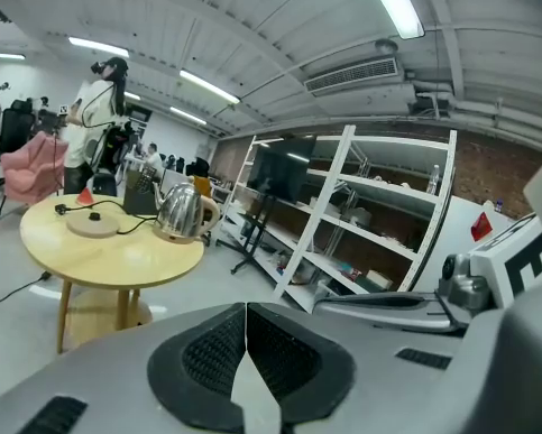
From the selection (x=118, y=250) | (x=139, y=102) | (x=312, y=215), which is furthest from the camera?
(x=139, y=102)

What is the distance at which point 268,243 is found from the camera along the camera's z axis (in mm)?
2950

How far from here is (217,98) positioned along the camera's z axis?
367.6 centimetres

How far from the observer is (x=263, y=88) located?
2.83 meters

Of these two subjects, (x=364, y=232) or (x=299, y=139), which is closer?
(x=364, y=232)

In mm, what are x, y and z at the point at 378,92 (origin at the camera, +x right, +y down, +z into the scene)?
(1275, -1402, 1566)

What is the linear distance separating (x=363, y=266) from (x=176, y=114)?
20.547ft

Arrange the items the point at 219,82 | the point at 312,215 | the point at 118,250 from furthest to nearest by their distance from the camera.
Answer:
the point at 219,82
the point at 312,215
the point at 118,250

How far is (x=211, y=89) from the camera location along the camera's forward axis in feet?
8.39

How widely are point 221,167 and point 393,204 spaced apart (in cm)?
512.7

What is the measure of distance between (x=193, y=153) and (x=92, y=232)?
19.067ft

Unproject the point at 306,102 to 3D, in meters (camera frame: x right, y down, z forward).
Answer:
(0.735, -2.159, 2.892)

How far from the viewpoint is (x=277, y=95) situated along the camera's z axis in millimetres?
2971

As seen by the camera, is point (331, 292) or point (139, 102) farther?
point (139, 102)

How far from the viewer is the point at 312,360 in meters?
0.06

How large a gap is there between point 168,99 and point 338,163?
17.622ft

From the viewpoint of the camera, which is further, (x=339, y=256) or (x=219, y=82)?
(x=219, y=82)

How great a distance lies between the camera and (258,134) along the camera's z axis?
14.473 ft

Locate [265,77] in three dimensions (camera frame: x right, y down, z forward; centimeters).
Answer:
(-2.0, -243.3, 249.8)

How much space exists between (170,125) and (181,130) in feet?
1.38

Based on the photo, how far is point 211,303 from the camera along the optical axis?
1253 millimetres

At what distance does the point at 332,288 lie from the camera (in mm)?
1405

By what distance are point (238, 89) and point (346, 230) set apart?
345.4 centimetres
